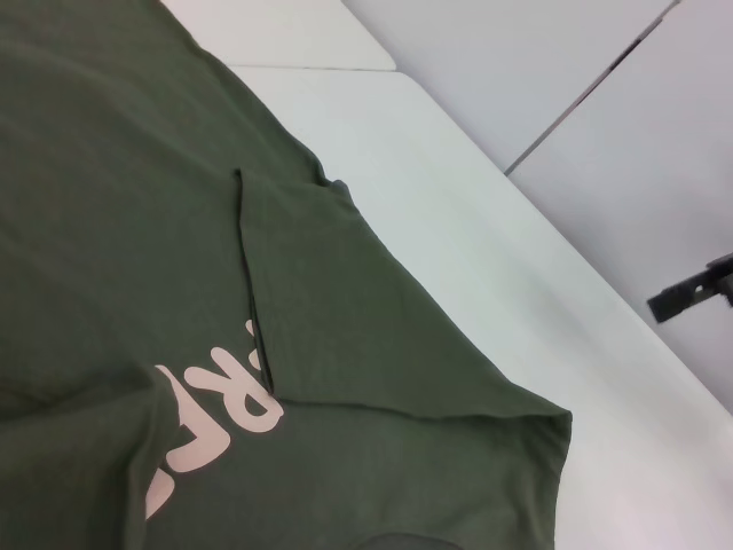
1. Camera distance of pixel 113,288?
34.1cm.
2. Camera distance of pixel 517,466?
44.1cm.
3. Camera distance of pixel 274,479?
32.2cm.
4. Camera distance of pixel 655,102?
73.4cm.
5. Camera distance of pixel 58,328?
30.7cm.
6. Camera distance of pixel 522,377?
53.1cm.
